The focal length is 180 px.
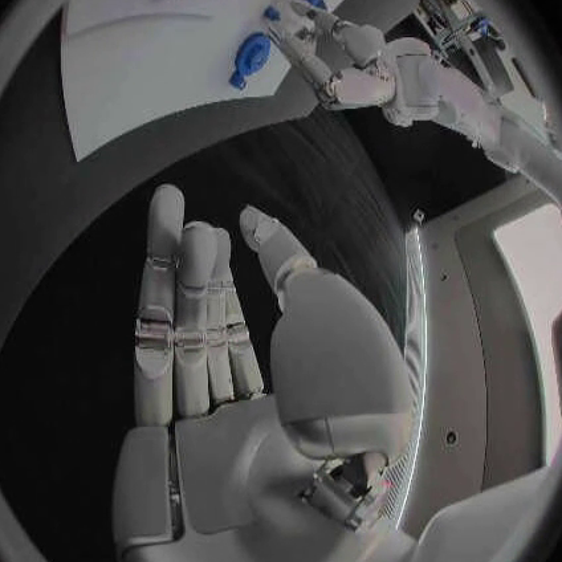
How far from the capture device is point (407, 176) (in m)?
2.562

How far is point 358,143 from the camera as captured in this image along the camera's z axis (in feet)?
7.973

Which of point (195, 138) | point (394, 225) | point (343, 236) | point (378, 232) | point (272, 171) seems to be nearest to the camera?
point (195, 138)

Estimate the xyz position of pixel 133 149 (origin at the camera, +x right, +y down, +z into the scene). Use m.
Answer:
(-0.187, -0.142, 0.158)

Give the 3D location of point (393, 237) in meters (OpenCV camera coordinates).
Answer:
(1.657, -0.521, 2.351)

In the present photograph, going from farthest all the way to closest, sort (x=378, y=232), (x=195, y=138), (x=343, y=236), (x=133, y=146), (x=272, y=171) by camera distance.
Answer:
1. (x=378, y=232)
2. (x=343, y=236)
3. (x=272, y=171)
4. (x=195, y=138)
5. (x=133, y=146)

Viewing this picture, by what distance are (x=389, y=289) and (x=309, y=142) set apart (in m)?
1.428

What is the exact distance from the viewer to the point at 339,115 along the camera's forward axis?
2.267m

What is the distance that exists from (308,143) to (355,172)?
34.21 inches

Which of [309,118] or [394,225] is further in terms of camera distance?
[394,225]

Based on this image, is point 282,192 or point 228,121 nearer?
point 228,121

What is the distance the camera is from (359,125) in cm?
248.5

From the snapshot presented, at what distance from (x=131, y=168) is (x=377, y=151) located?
3.519m

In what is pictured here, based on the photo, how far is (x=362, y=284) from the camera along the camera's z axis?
1.350m

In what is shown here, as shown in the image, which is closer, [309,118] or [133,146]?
[133,146]

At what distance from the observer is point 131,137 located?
143 mm

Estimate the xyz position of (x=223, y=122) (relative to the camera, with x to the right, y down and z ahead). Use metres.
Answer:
(-0.108, -0.255, 0.293)

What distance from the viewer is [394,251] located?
224.5 centimetres

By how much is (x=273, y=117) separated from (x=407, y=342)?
2.302 m

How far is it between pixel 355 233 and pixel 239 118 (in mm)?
1369

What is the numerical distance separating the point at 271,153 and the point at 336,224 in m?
0.616

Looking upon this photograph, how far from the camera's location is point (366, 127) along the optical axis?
8.073ft

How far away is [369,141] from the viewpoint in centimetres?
257.0
